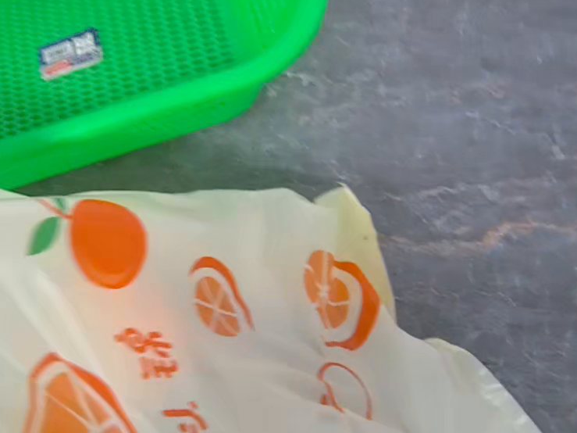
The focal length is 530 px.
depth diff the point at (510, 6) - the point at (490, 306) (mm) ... 80
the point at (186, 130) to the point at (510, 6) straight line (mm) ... 244
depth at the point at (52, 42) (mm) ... 436
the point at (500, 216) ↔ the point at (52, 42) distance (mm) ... 361
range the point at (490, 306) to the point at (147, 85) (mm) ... 280
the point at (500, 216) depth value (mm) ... 412
